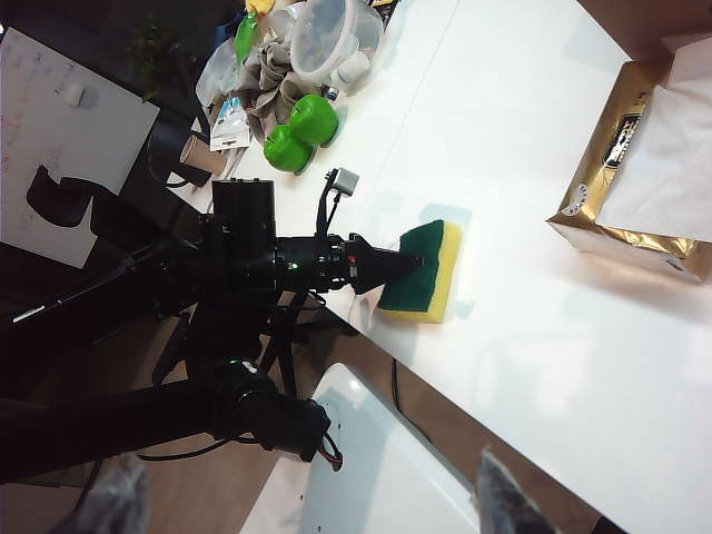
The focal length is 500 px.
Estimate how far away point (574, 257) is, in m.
0.420
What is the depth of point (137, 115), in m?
3.392
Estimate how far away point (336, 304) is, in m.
0.684
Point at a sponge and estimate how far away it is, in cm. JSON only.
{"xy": [423, 270], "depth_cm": 52.3}
